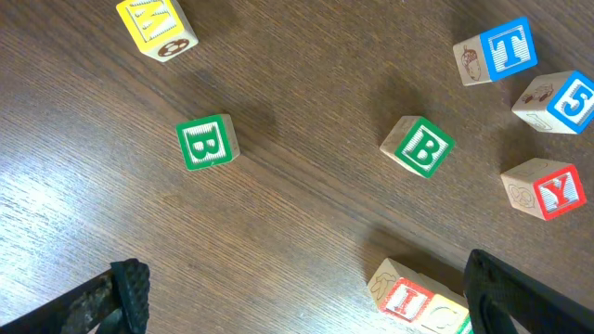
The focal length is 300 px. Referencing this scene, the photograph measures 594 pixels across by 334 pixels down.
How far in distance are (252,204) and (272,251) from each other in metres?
0.041

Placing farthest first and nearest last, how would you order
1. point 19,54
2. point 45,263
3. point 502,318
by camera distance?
point 45,263 → point 19,54 → point 502,318

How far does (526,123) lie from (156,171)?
0.910 feet

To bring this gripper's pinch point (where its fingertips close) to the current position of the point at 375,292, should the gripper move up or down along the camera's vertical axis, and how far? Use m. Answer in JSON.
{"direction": "down", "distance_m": 0.060}

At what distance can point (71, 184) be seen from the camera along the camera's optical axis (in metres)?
0.221

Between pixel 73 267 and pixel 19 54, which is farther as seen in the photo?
pixel 73 267

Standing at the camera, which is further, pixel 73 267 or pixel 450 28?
pixel 73 267

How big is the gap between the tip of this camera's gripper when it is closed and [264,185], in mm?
133

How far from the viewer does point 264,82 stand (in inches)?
8.40

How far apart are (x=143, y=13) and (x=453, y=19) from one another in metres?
0.204

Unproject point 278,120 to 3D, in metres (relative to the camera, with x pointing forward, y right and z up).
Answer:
(0.218, -0.013, 0.034)

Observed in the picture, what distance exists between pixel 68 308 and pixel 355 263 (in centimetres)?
20.4

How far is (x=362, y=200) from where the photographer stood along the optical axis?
9.01 inches

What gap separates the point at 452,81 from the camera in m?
0.217

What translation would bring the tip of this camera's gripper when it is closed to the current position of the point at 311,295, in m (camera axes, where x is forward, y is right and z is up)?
(0.145, 0.013, -0.069)

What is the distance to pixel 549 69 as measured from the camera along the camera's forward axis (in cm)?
21.7

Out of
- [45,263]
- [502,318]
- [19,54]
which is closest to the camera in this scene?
[502,318]

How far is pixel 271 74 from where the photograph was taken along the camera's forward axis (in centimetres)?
21.3

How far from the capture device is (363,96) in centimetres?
21.7

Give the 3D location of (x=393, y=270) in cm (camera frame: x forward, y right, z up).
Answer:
(22.1, 7.1, -7.5)

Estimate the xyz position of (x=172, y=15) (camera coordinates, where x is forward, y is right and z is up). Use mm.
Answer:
(176, -73, 90)

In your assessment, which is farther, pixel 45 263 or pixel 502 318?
pixel 45 263

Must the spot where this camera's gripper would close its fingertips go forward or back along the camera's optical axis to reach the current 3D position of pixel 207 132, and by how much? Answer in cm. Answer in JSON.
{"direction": "forward", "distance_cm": 9.1}

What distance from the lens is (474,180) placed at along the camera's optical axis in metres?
0.229

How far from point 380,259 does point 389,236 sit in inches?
0.80

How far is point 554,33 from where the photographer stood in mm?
213

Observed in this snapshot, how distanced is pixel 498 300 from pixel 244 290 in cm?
20.0
